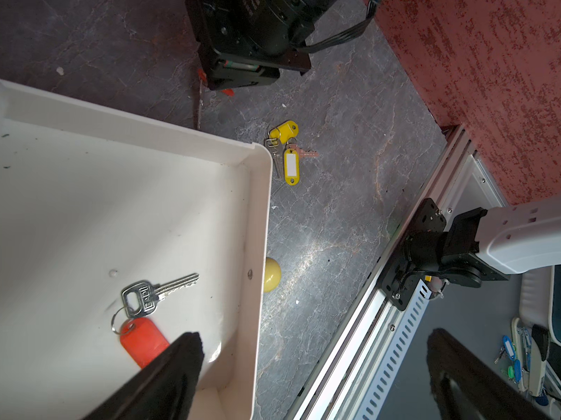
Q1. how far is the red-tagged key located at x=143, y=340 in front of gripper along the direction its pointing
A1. 56 mm

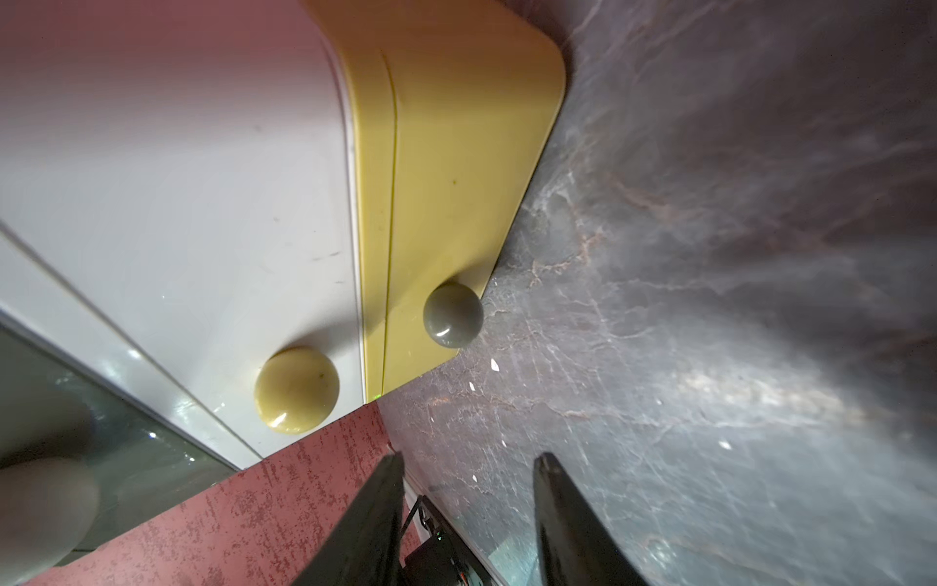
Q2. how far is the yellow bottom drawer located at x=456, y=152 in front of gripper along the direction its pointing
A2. 41 mm

